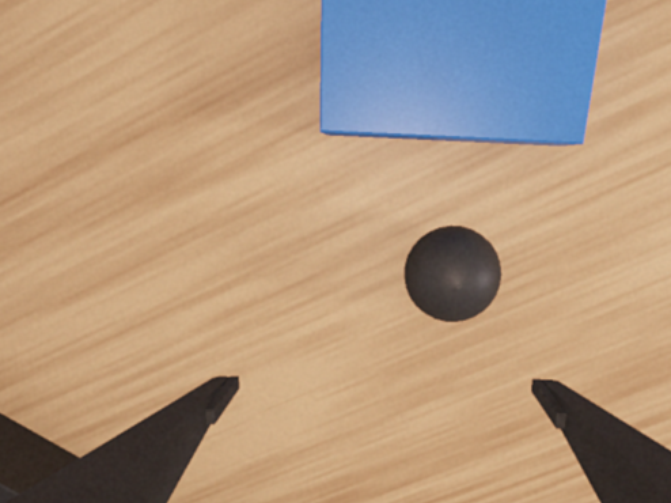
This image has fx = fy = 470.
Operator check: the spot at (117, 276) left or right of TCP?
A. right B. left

B. left

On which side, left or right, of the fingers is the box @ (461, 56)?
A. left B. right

B. right

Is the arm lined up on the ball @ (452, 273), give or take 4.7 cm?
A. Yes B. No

A. Yes

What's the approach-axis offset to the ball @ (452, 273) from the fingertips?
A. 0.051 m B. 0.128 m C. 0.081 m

A. 0.051 m

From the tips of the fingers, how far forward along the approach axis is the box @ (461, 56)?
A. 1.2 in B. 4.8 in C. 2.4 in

C. 2.4 in

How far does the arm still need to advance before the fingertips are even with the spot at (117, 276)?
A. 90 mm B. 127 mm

A. 90 mm

